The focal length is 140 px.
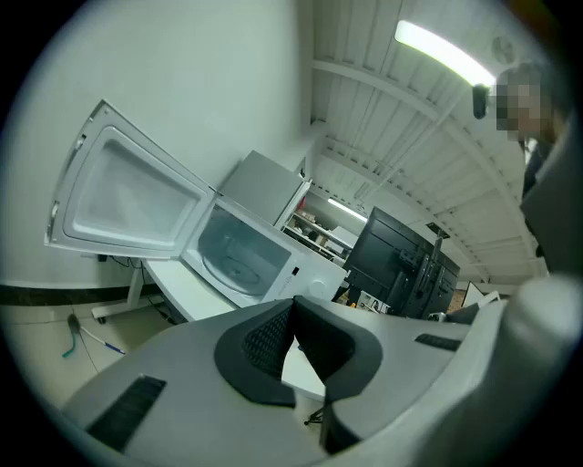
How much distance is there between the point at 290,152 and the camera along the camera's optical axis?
1.790 meters

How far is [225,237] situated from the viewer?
0.590 metres

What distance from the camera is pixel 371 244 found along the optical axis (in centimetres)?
107.2

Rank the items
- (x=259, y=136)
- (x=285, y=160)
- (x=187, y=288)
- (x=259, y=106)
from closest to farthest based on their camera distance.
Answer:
(x=187, y=288), (x=259, y=106), (x=259, y=136), (x=285, y=160)

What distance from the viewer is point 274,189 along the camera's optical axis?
1016 millimetres

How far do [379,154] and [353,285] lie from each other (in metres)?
2.129

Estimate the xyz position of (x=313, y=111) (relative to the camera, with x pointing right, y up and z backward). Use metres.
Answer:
(0.329, 1.946, -1.775)

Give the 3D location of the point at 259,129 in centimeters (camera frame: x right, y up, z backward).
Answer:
(-31.4, 95.6, -107.1)

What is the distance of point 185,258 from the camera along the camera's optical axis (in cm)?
35.7

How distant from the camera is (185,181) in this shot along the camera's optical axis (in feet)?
0.855

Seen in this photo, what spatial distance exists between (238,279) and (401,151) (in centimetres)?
253.6

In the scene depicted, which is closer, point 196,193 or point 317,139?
point 196,193

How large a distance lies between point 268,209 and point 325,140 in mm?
2143

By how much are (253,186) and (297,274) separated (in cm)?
86.6

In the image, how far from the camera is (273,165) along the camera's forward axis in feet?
3.372

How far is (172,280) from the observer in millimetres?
270

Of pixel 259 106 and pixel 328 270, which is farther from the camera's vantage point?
pixel 259 106

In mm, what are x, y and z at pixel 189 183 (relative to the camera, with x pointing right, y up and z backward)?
(-250, 118, -273)

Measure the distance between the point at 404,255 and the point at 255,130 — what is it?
167.6cm

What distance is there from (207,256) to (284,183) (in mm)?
785

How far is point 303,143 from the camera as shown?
5.979 ft

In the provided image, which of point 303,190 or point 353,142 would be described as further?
point 353,142

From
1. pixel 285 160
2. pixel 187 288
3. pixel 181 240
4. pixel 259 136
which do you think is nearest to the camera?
pixel 187 288
